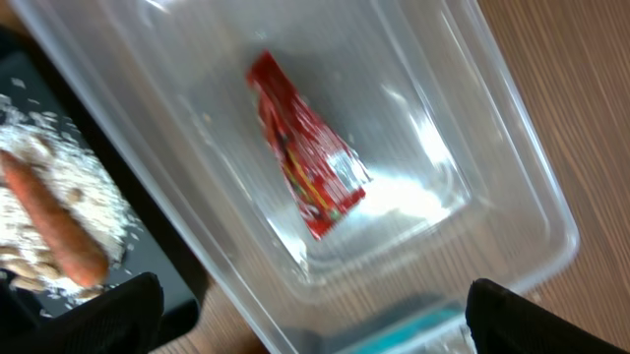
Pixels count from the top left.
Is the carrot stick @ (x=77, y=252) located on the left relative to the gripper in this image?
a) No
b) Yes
b)
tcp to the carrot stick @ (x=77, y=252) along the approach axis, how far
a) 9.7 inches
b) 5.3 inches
b)
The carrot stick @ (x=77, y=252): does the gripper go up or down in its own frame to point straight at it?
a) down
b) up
a)
